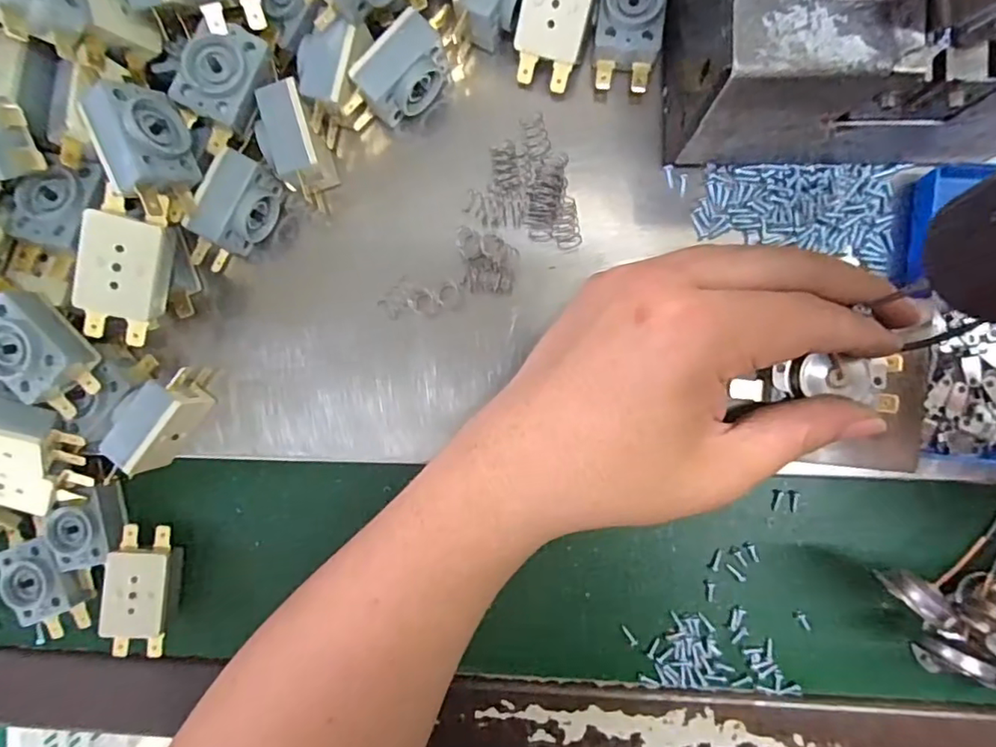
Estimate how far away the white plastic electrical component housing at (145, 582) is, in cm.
26.4
